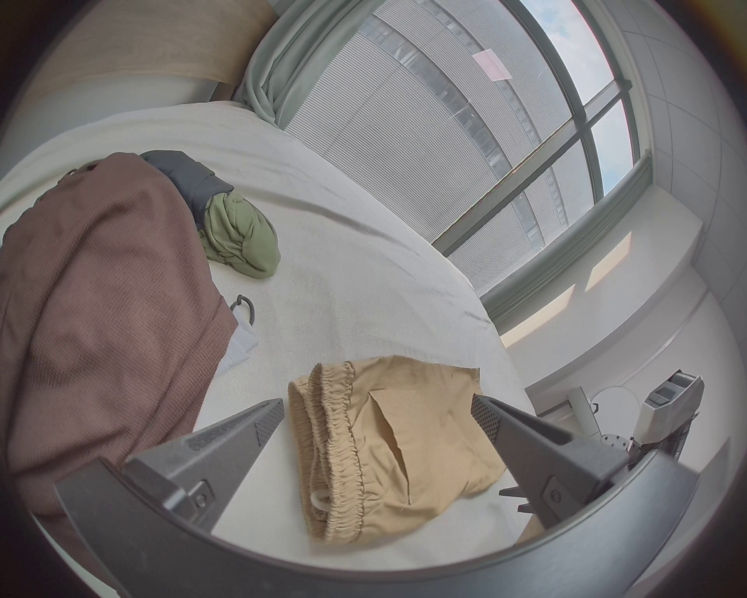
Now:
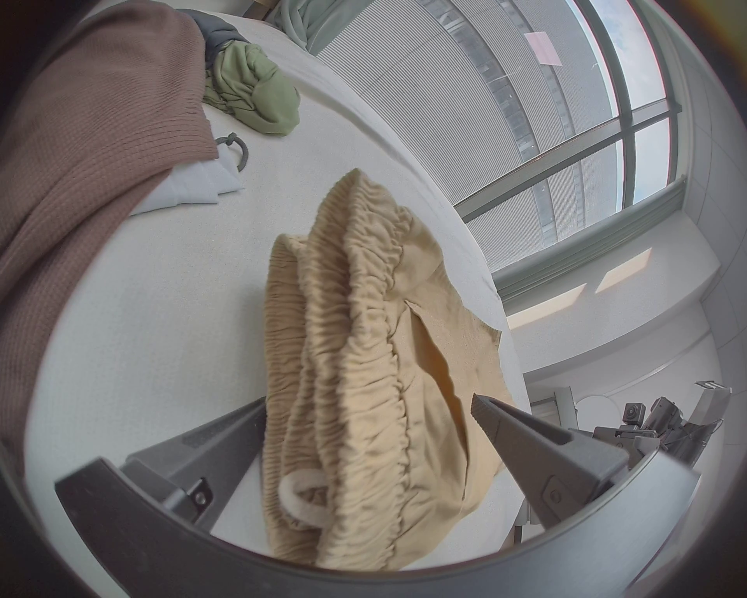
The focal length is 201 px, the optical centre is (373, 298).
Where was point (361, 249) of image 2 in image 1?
[329, 401]
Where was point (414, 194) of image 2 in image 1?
[385, 266]
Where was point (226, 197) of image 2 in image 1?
[251, 351]
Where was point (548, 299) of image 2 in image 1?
[541, 308]
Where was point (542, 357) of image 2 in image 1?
[547, 365]
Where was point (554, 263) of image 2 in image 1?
[539, 273]
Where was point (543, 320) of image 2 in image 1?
[540, 329]
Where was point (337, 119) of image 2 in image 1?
[310, 221]
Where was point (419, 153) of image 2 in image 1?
[392, 202]
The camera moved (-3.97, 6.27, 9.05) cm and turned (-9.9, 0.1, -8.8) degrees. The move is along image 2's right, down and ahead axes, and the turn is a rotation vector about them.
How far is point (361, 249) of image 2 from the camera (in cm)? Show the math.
Match in image 1: (329, 401)
Lens distortion: too large to triangulate
Depth ≈ 6.2 cm
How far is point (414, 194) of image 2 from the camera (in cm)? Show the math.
Match in image 1: (385, 266)
Lens distortion: too large to triangulate
Depth ≈ 41.5 cm
